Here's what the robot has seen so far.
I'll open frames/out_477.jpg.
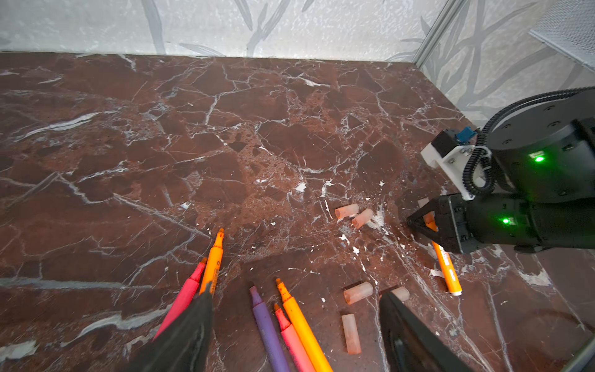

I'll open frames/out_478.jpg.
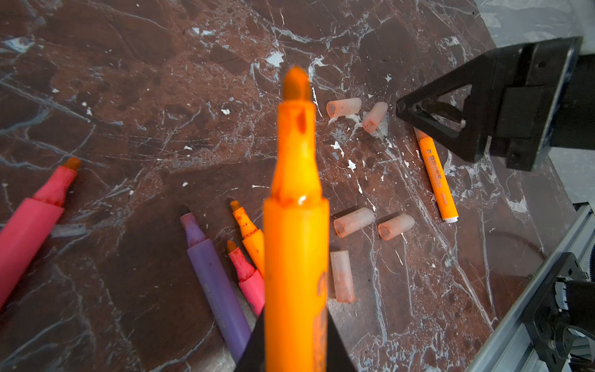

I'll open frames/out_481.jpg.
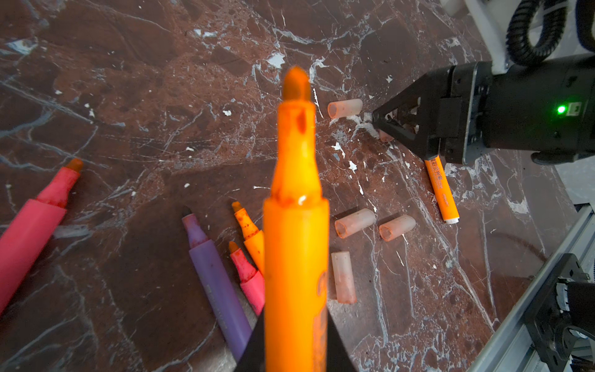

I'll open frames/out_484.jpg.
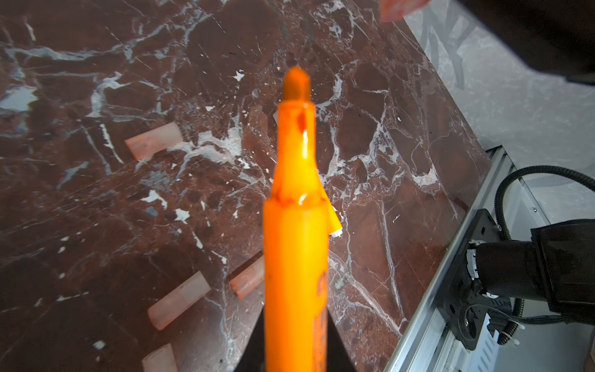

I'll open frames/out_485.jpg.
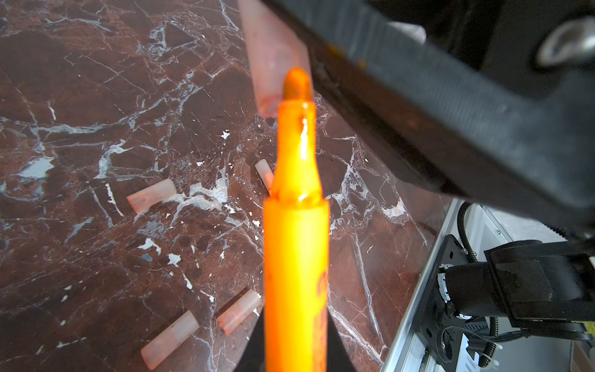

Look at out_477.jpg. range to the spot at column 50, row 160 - 28.4 cm
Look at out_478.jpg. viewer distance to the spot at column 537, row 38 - 46.2 cm
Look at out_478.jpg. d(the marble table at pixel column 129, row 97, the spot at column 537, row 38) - 76.4 cm
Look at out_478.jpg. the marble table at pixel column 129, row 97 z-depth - 14.6 cm
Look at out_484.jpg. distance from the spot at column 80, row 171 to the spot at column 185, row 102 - 8.9 cm
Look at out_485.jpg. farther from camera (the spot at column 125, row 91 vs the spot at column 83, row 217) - the spot at column 125, row 91
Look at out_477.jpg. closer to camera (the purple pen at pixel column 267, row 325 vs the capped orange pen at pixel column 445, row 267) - the purple pen
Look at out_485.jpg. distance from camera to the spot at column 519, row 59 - 4.5 cm
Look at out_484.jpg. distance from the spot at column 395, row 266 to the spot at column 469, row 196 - 22.0 cm
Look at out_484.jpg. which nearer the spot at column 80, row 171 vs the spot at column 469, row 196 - the spot at column 80, row 171
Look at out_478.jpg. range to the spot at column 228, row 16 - 19.6 cm
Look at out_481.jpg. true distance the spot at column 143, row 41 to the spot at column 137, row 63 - 2.0 cm
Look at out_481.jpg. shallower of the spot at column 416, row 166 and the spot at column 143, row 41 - the spot at column 143, row 41
